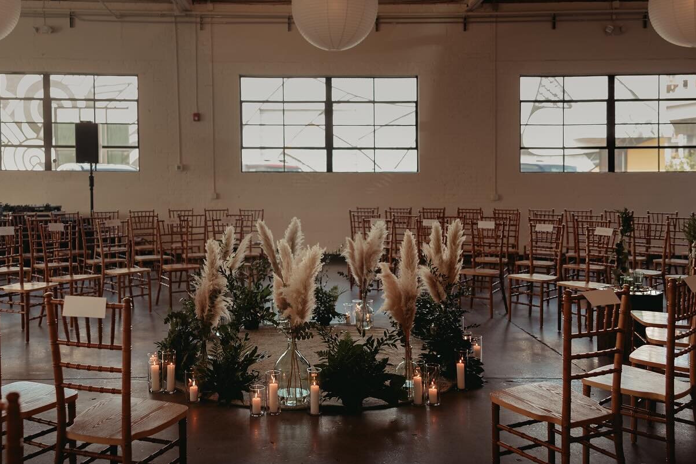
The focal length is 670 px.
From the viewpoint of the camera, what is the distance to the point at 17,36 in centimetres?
1030

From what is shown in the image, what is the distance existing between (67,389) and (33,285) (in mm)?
2328

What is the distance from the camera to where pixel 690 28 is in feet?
18.6

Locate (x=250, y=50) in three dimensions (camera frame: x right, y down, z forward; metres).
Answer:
(-1.55, -2.89, 10.69)

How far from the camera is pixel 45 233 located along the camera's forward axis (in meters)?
6.12

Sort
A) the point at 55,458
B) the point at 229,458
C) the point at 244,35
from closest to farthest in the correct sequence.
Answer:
the point at 55,458 < the point at 229,458 < the point at 244,35

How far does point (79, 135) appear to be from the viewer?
934cm

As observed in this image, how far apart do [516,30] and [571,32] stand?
0.88 meters

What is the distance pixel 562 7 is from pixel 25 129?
8714 millimetres

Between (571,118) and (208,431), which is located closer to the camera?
(208,431)

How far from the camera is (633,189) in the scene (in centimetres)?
1091

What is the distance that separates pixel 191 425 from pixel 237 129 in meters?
7.67

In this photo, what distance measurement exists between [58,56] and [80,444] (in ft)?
28.0

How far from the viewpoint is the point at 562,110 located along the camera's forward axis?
1102 cm

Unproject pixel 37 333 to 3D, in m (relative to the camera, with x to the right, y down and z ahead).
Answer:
(-2.69, 0.88, 5.73)

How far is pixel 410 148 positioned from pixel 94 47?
5238 mm

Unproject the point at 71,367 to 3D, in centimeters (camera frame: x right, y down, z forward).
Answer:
(-102, 50, 245)

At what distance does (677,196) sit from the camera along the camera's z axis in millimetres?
10901

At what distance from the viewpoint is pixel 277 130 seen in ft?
35.7

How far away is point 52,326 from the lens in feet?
8.04

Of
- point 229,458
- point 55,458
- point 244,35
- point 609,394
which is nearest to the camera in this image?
point 55,458

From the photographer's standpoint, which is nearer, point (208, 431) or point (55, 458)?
point (55, 458)

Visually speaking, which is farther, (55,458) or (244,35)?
(244,35)
